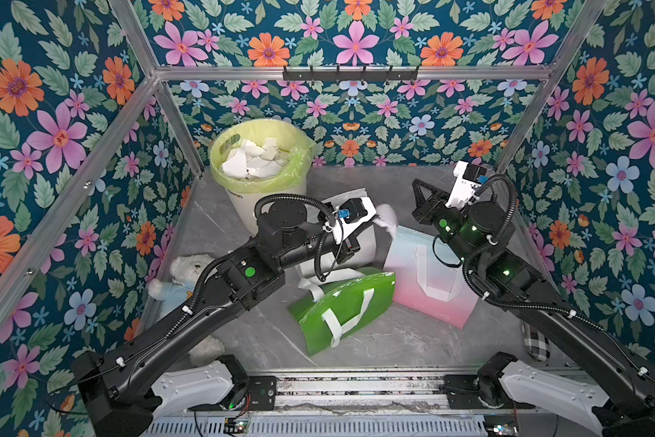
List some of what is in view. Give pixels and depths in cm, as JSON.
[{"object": "white perforated cable tray", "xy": [438, 427], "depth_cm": 71.3}, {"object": "torn paper pieces in bin", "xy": [266, 160], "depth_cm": 90.7}, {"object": "aluminium front base rail", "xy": [311, 396], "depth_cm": 76.4}, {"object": "black hook rack", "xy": [335, 76], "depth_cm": 93.8}]
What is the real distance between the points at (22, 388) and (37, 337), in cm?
8.6
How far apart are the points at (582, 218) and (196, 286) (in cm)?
98.6
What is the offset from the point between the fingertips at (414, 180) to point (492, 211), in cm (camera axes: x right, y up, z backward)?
8.1, -5.8, 17.5
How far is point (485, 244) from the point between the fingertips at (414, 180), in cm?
23.0
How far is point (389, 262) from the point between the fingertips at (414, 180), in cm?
23.6
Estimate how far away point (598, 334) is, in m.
0.440
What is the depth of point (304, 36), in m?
0.877
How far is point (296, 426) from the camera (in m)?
0.714
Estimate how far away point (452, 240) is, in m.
0.571
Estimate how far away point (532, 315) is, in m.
0.481
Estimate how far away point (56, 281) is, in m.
0.657
